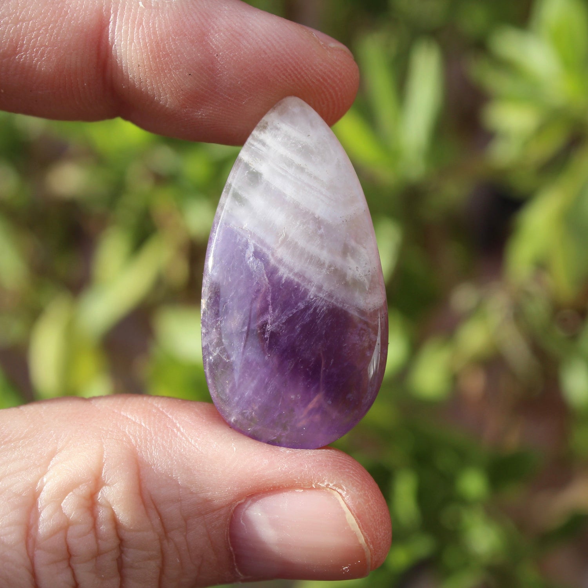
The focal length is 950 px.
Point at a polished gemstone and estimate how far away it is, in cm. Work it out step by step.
Location: (294, 287)
Opposite edges: (291, 97), (294, 445)
Size in pixels = sqrt((294 - 291)^2 + (445 - 97)^2) = 348 px
True size ≈ 3.8 cm
Depth = focal length * true size / size in pixels = 950 * 3.8 / 348 = 10.4 cm
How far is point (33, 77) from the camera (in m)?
0.113
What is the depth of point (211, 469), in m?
0.101
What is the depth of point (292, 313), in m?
0.103
